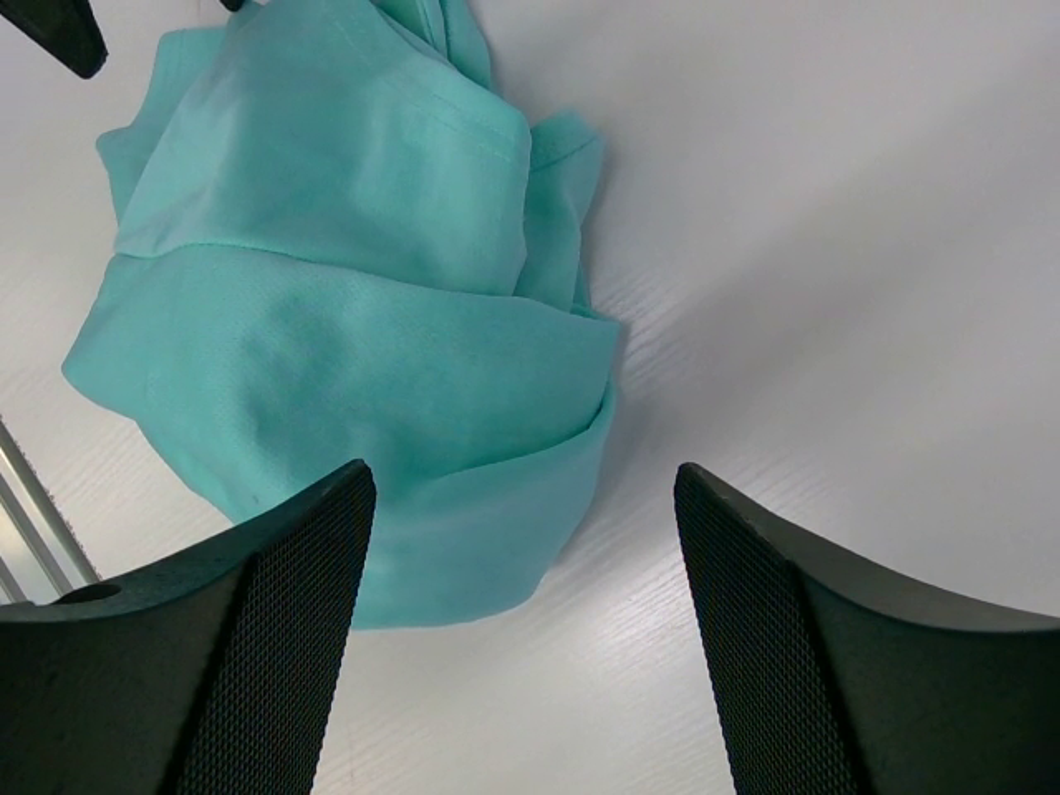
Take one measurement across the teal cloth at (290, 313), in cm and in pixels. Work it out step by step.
Real span ≈ 17.3 cm
Endpoints: (90, 313), (593, 313)
Apparent span = 593 − 90 = 503 px
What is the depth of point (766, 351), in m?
0.25
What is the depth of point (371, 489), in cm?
14.7
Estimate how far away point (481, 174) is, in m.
0.20
